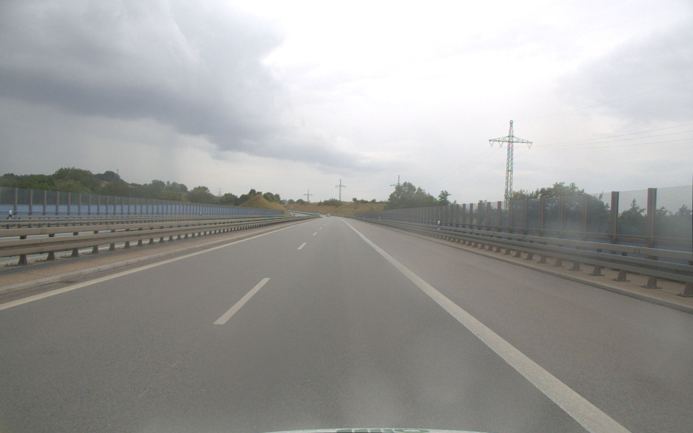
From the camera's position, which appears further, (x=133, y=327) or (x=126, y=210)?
(x=126, y=210)

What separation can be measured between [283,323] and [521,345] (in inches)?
132

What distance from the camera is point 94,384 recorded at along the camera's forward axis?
524 cm

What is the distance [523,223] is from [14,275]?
19208 mm

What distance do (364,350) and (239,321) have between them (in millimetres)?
2316

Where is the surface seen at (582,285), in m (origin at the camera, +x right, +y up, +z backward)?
(5.26, -1.58, -13.33)

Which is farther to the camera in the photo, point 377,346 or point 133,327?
point 133,327

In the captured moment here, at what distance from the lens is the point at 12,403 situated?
472cm

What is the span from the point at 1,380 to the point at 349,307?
5.32m

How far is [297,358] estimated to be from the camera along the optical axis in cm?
626

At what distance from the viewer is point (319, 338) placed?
288 inches

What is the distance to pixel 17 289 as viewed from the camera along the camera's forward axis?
10922mm

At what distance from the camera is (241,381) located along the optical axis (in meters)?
5.29

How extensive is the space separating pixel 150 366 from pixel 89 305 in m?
4.50

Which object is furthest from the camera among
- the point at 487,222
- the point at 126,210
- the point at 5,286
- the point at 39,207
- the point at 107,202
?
the point at 126,210

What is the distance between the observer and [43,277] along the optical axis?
1233 centimetres

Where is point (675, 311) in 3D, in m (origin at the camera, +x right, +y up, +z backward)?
(5.38, -1.57, -9.69)

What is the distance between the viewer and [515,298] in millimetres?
11124

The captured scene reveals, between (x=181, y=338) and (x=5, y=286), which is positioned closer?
(x=181, y=338)

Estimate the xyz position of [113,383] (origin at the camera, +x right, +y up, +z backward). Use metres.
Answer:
(-2.17, -1.47, -5.30)

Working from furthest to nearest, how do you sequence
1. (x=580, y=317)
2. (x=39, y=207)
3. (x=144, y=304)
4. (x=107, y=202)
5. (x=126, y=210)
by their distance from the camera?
(x=126, y=210), (x=107, y=202), (x=39, y=207), (x=144, y=304), (x=580, y=317)

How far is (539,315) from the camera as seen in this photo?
9.26 metres

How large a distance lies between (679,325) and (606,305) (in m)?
1.80
